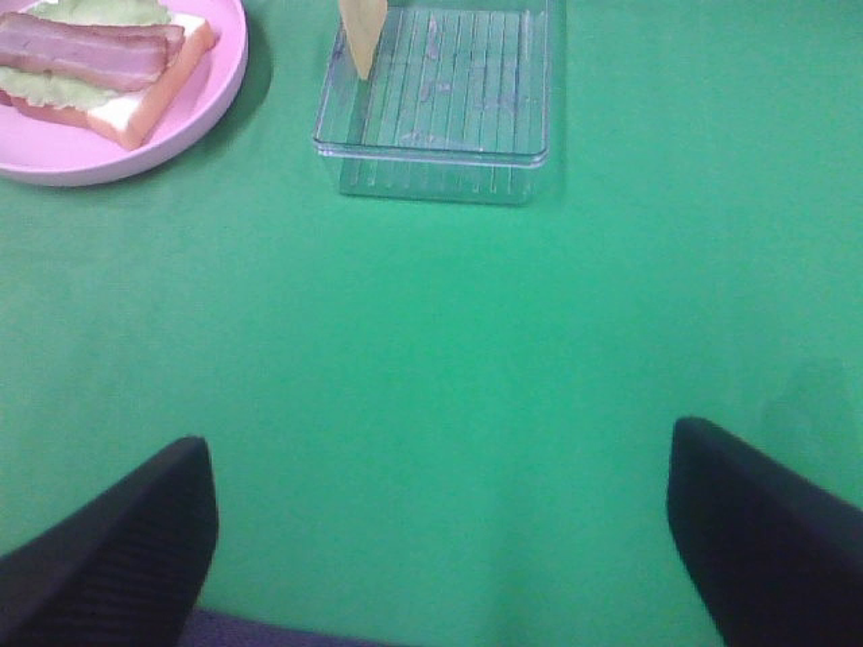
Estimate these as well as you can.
To tow the bacon at (x=112, y=57) toward the nearer side edge of the picture, do you pull it left?
Answer: Yes.
Where would you grab the plate at (x=46, y=154), its right or left side, to pull it out toward the nearest side edge of the image?
Answer: Left.
